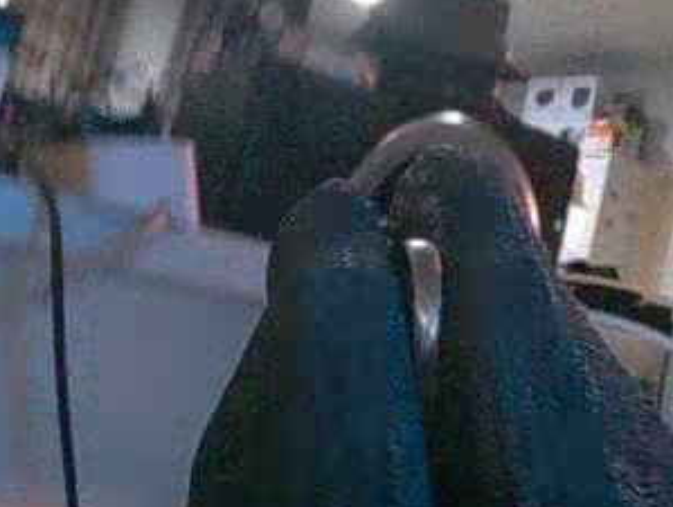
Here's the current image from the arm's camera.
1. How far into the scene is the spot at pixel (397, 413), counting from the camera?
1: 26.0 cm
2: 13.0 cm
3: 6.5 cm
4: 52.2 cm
3
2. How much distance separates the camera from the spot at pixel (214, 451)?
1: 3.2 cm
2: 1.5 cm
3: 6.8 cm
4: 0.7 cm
3
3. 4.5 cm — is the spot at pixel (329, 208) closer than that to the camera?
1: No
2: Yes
1
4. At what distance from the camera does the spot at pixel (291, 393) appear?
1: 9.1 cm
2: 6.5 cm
2
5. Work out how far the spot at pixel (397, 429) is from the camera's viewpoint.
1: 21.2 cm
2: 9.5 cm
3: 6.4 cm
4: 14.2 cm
3
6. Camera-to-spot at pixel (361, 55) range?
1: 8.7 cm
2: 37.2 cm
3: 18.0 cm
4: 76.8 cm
4
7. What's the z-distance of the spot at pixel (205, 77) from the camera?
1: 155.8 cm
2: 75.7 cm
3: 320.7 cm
2
